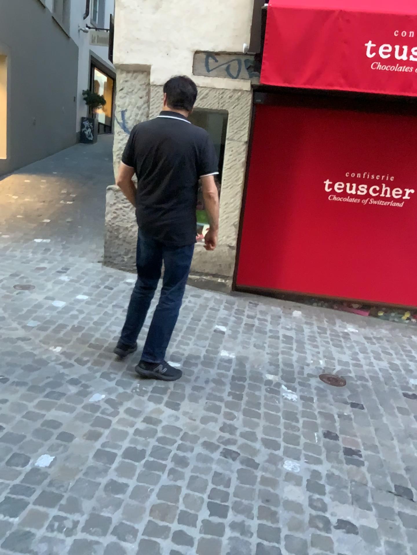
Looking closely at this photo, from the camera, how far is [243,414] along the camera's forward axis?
256cm

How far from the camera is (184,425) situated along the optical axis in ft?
7.73

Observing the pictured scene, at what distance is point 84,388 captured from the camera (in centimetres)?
256

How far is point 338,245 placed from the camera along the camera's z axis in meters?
4.66

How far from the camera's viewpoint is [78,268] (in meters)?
4.56

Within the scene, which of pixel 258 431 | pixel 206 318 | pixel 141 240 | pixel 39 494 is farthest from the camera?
pixel 206 318

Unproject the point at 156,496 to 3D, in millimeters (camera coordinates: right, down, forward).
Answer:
(-200, 877, 1813)

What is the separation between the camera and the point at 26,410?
2.26 m

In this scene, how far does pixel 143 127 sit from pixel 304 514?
2014 millimetres

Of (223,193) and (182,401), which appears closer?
(182,401)

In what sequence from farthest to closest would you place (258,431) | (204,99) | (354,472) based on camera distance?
(204,99) > (258,431) > (354,472)

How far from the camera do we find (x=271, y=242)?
4734 mm

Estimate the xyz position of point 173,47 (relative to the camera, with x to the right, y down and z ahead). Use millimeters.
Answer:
(-310, -2044, 4250)

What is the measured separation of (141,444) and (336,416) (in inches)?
47.5

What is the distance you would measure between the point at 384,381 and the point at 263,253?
189 centimetres

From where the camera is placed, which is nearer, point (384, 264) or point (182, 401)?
point (182, 401)

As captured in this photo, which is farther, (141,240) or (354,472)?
(141,240)

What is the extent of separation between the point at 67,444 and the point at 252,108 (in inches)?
135

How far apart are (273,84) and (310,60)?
0.31 meters

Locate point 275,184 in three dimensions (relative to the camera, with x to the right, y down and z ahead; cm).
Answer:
(67, -86, 461)

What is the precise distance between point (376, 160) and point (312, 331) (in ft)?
5.82

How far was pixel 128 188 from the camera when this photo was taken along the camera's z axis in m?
2.71

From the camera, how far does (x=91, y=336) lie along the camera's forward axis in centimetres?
322
